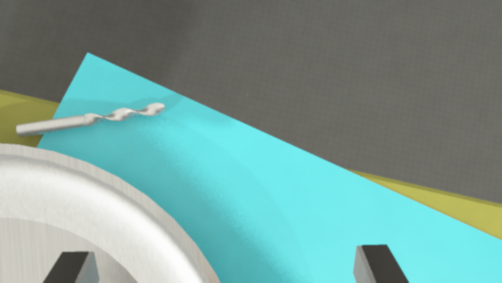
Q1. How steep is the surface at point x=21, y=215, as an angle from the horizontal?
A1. ~13 degrees

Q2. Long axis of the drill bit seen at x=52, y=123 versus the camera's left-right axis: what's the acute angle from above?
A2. ~11 degrees

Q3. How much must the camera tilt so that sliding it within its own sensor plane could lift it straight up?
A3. ~80 degrees

